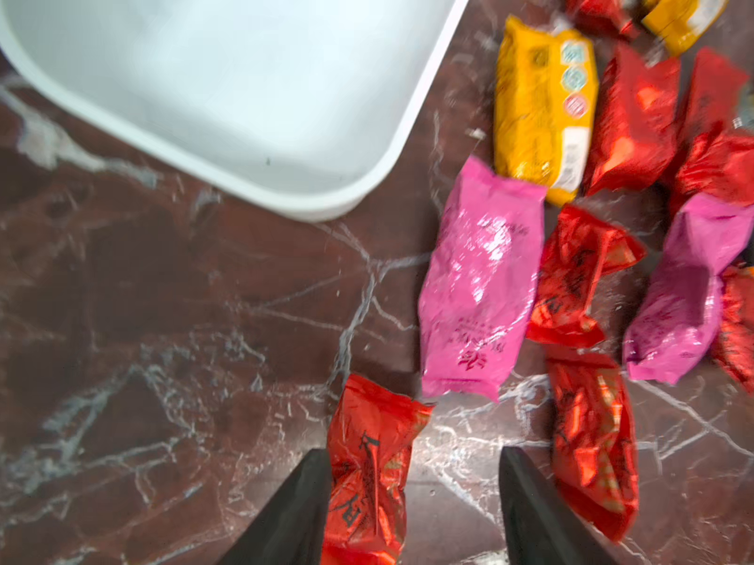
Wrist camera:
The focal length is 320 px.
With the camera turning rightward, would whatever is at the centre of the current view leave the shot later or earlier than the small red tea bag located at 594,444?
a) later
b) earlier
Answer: b
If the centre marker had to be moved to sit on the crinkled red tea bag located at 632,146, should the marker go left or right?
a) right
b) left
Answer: a
